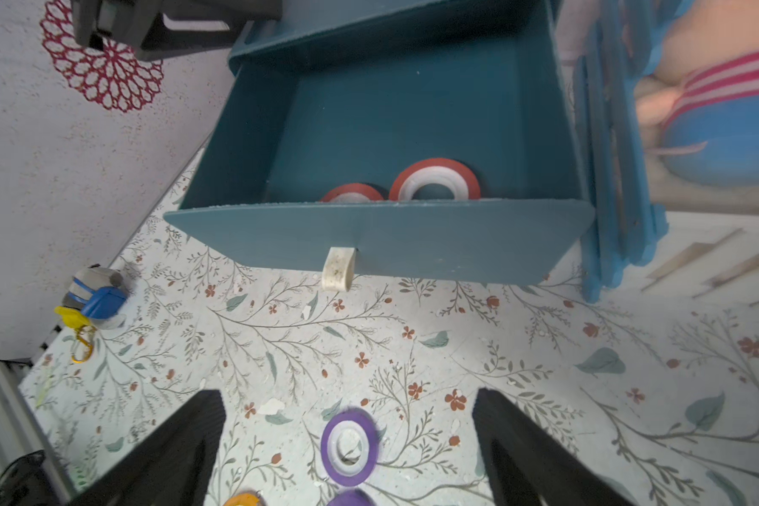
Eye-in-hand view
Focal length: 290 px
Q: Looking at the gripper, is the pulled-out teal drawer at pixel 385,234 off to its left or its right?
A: Right.
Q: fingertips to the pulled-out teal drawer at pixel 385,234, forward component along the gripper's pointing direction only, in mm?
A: ~48 mm.
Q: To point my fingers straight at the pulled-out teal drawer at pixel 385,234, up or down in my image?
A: Up.
